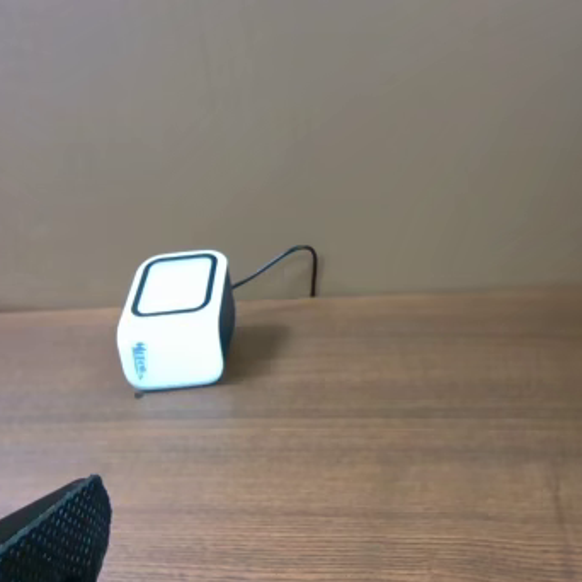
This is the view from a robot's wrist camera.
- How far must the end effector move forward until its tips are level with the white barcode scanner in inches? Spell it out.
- fourteen inches
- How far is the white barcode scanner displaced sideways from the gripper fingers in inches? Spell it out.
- left: seven inches
